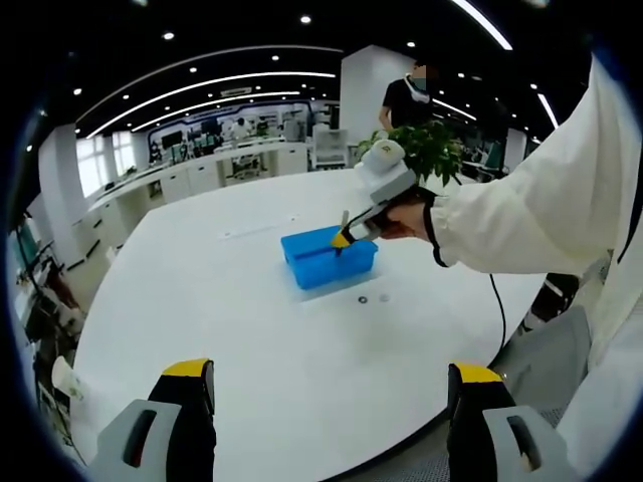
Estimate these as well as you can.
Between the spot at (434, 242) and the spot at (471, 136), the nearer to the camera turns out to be the spot at (434, 242).
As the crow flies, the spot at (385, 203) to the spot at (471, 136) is 5877 millimeters.
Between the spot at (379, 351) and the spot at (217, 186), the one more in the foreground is the spot at (379, 351).
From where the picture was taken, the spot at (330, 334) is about 306 millimeters away.
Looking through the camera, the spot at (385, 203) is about 275 millimeters away.
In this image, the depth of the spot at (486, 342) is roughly 275 millimeters.
